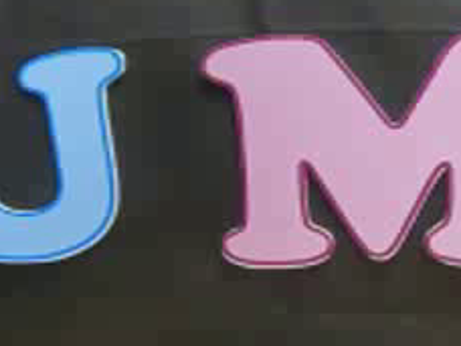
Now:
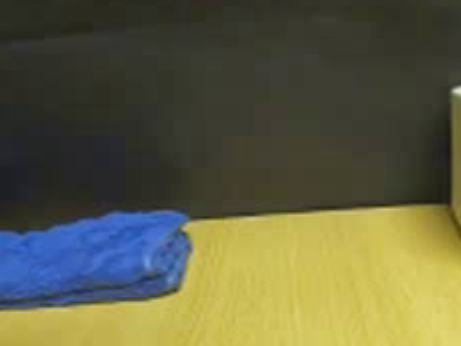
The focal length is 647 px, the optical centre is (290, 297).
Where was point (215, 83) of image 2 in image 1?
out of view
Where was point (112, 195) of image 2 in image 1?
out of view
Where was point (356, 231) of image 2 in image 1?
out of view
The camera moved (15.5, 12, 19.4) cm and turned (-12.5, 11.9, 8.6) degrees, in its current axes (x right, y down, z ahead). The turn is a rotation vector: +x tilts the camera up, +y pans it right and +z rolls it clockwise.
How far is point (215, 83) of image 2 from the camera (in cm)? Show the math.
In image 1: out of view, so can't triangulate
Depth ≈ 60.4 cm
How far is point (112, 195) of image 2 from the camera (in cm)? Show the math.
In image 1: out of view, so can't triangulate
Depth ≈ 66.8 cm
